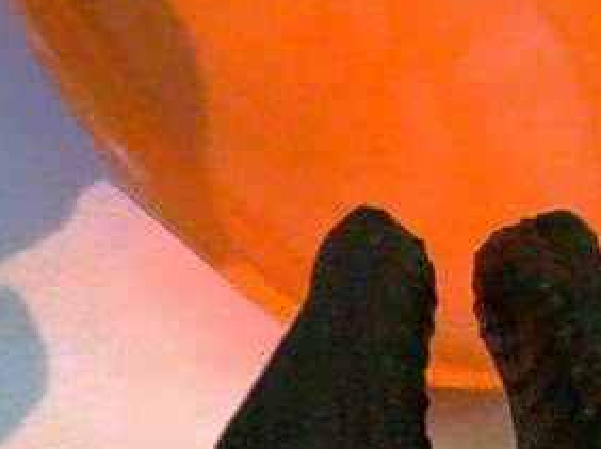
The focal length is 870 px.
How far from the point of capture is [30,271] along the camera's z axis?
0.134m

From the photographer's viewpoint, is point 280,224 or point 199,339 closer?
point 199,339

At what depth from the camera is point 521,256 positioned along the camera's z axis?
3.56 inches

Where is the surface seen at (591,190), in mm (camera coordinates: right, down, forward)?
(84, -10, 240)

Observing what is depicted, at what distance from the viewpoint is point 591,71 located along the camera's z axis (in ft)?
0.873

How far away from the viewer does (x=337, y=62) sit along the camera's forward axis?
215 mm

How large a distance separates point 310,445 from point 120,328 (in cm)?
7.8

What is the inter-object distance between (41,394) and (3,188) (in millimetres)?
33

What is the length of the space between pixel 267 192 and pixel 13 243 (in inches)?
2.31

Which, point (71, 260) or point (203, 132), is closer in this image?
point (71, 260)

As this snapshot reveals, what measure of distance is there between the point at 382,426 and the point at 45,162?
0.093 m

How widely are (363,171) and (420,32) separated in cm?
6.0

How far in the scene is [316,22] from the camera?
0.217 metres

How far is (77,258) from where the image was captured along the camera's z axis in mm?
139

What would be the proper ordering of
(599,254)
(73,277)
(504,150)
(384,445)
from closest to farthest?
(384,445), (599,254), (73,277), (504,150)

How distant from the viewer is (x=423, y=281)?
9.2 centimetres

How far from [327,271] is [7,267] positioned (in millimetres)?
63

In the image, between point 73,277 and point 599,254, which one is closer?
point 599,254

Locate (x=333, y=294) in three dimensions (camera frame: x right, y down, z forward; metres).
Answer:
(0.003, 0.007, 0.083)

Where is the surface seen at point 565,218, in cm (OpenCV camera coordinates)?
(3.0, -0.1, 9.5)

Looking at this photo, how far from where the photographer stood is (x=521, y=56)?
0.258m

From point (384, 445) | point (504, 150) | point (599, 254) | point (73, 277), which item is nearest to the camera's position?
point (384, 445)

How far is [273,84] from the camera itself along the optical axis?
197mm
